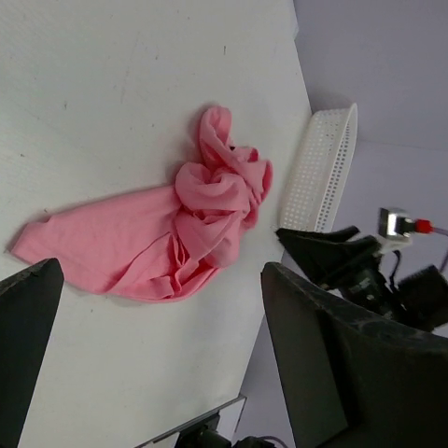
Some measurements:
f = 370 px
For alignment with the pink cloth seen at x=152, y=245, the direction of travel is left.
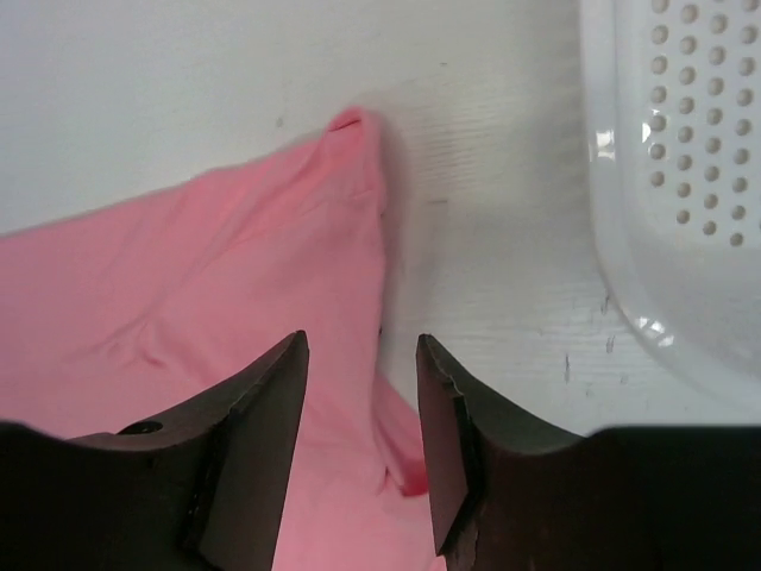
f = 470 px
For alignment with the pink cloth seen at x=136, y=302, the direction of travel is left.
